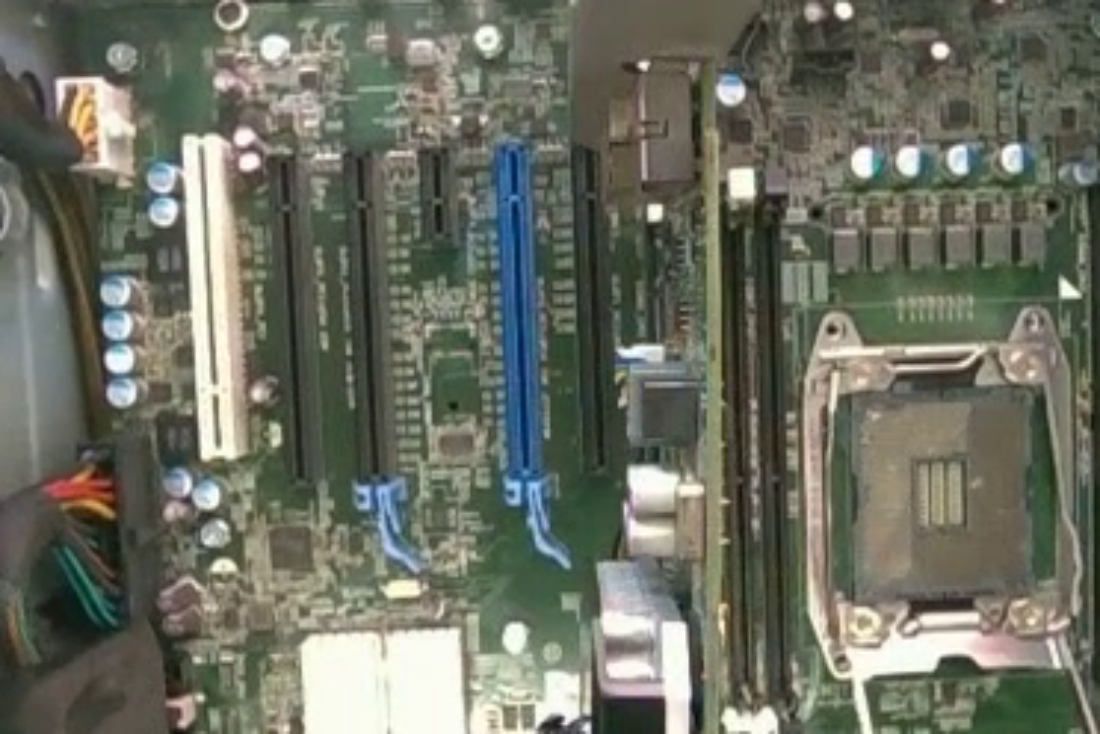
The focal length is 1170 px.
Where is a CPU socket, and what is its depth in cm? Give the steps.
Pixel: (935, 445)
Edges: (935, 347), (945, 658)
Size in pixels = √((945 − 935)² + (658 − 347)²) = 311 px
Real size ≈ 8.6 cm
Distance = focal length × real size ÷ size in pixels = 1170 × 8.6 ÷ 311 = 32.4 cm
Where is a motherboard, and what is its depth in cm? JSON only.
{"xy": [415, 356], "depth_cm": 32.3}
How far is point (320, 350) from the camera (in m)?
0.322
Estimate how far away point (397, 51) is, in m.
0.319
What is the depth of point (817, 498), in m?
0.327
